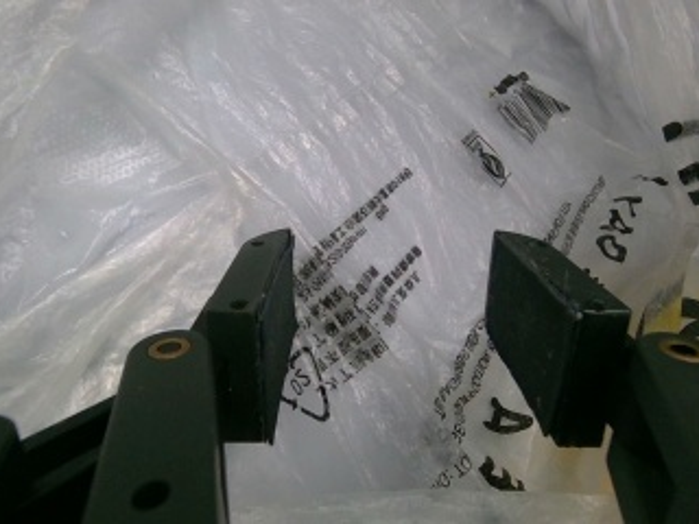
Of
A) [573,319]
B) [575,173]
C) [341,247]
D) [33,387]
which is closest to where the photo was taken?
[573,319]

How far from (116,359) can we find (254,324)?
0.157 ft

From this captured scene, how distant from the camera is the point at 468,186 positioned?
165 mm

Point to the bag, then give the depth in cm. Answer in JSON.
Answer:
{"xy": [156, 164], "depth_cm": 11.8}

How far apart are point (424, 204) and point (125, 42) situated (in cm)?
9.7

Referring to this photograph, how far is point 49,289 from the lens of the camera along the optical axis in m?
0.099

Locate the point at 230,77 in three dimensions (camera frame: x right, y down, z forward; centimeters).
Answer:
(-3.5, -5.4, 13.7)

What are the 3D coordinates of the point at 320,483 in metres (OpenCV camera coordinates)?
(-0.007, 0.051, 0.108)

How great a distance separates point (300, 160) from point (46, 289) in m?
0.073

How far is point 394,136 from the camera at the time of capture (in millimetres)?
158

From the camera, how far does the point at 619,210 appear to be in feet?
0.591

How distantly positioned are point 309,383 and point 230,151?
0.065 m

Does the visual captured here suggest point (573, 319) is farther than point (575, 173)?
No

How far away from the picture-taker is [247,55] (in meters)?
0.142

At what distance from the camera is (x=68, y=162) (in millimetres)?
109

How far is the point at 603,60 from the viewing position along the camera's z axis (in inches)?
8.90

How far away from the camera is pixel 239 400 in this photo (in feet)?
0.239

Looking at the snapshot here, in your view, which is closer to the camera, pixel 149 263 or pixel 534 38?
pixel 149 263
